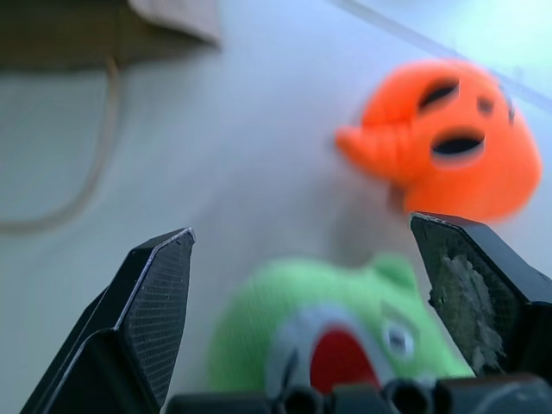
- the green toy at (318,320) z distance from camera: 11 cm
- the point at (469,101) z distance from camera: 16 cm
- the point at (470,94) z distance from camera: 16 cm
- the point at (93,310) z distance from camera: 6 cm
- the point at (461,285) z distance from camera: 8 cm
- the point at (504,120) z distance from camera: 15 cm
